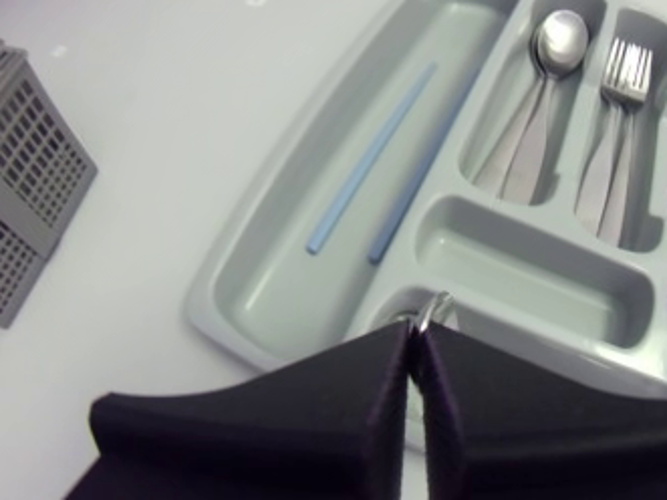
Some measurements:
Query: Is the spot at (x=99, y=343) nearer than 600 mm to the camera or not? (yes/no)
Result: yes
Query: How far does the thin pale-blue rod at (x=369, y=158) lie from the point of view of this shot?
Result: around 29.0 cm
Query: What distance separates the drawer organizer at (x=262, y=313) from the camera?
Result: around 25.2 cm
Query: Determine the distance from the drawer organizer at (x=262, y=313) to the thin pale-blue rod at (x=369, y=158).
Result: around 11.9 cm
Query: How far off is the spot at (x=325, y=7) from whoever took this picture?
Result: around 37.8 cm
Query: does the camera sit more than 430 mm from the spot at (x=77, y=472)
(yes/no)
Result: no
